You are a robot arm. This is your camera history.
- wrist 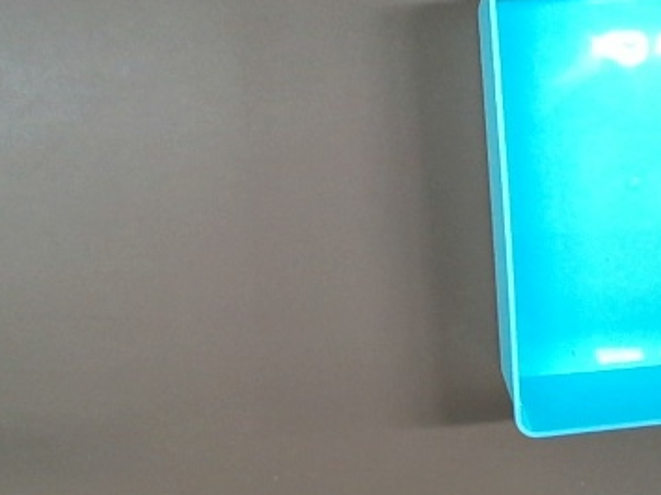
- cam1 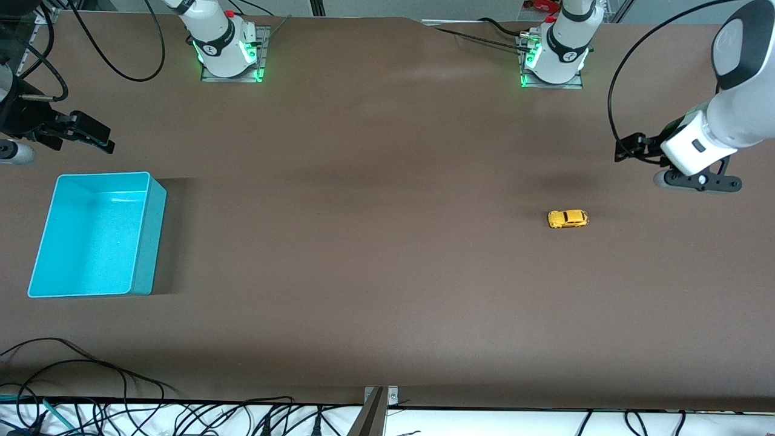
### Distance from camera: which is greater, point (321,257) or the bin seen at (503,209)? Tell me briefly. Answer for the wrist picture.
Point (321,257), it's more distant.

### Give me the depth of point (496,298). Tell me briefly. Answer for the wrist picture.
Estimated at 57.3 centimeters.

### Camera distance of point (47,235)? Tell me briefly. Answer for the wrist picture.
I'd estimate 58.3 centimeters.

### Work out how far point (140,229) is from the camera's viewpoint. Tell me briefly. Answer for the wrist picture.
Maybe 57.9 centimeters.

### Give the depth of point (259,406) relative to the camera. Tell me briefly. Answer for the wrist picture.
Close to 59.2 centimeters.

